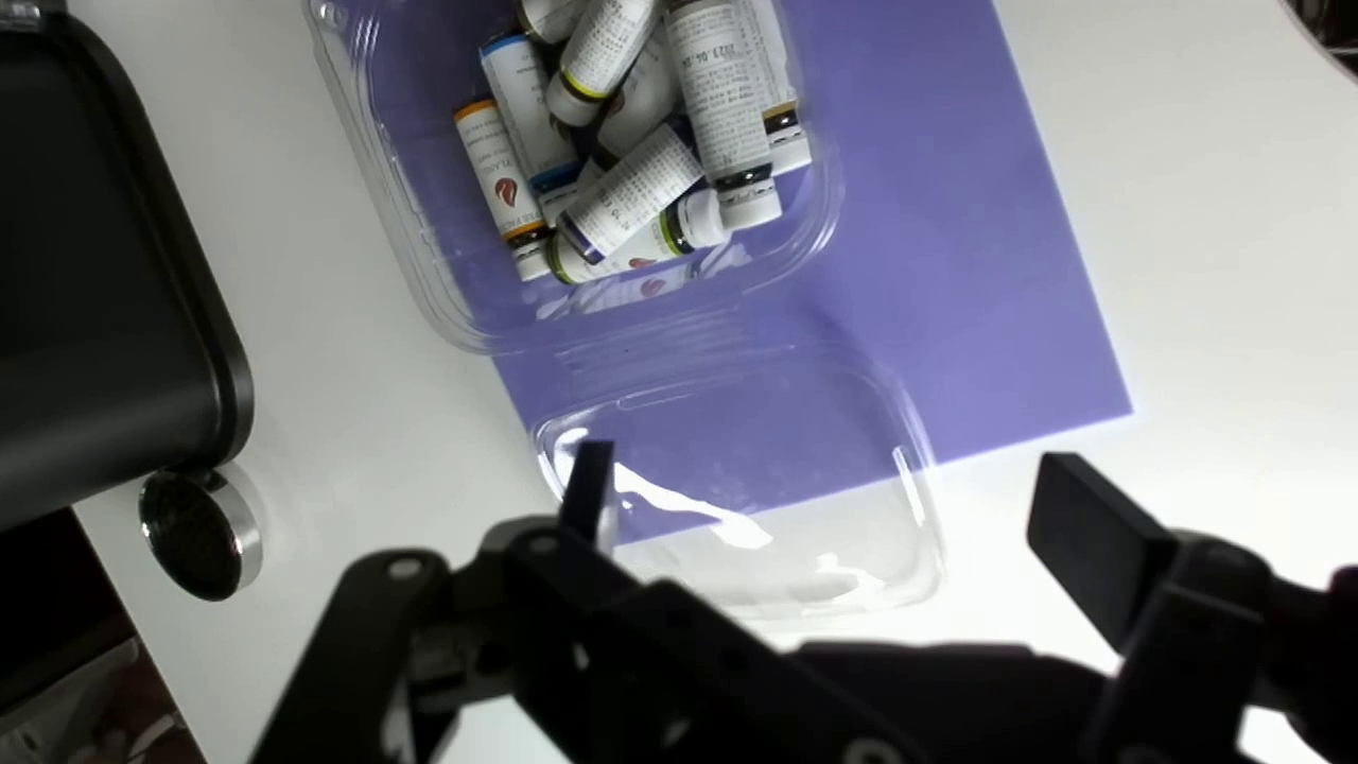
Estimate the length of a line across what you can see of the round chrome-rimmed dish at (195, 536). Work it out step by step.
Physical size ≈ 8.6 cm
Opposite edges: (182, 474), (224, 600)
Size in the image = √((224 - 182)² + (600 - 474)²) = 133 px
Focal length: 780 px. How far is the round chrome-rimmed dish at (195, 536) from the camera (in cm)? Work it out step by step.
Depth = focal length × physical size / size in the image = 780 × 8.6 / 133 = 50.4 cm
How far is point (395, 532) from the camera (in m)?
0.474
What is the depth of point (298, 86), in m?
0.396
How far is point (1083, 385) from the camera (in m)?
0.290
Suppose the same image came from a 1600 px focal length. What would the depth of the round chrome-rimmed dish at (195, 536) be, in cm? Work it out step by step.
Depth = focal length × physical size / size in the image = 1600 × 8.6 / 133 = 103.5 cm
